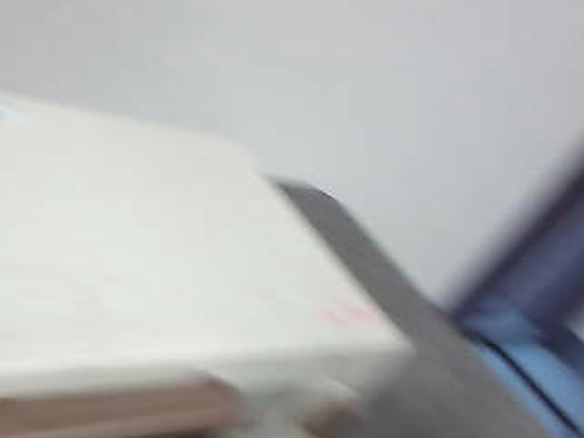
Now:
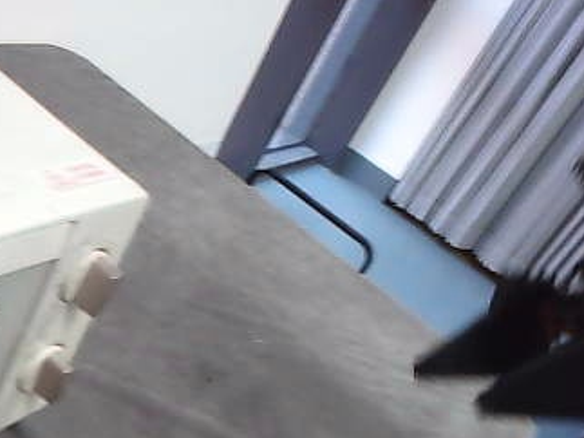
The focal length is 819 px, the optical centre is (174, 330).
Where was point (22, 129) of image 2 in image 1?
[298, 262]
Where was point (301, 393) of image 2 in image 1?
out of view
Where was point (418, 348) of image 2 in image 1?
out of view
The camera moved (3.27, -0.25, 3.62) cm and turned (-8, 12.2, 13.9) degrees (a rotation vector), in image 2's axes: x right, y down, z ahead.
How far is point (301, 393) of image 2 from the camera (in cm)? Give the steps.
Match in image 1: out of view, so can't triangulate
Depth by eye ≈ 75.8 cm
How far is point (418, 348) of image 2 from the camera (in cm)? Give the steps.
Match in image 1: out of view, so can't triangulate
Depth by eye ≈ 93.1 cm
